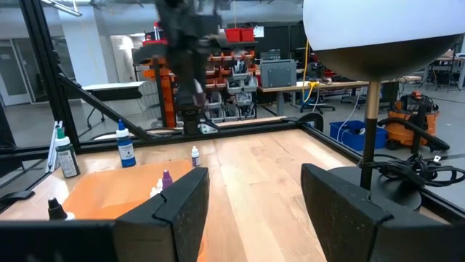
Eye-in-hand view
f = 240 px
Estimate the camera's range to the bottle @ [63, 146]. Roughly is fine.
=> Depth: 54 centimeters.
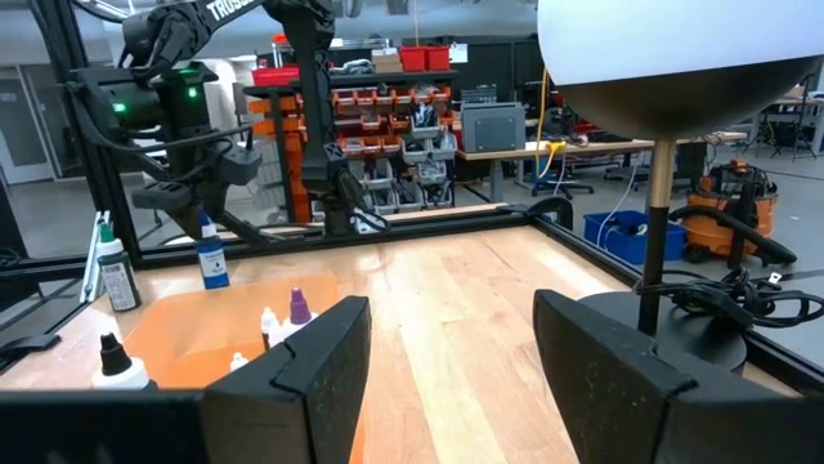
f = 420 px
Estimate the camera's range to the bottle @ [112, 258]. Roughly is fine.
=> Depth: 54 centimeters.
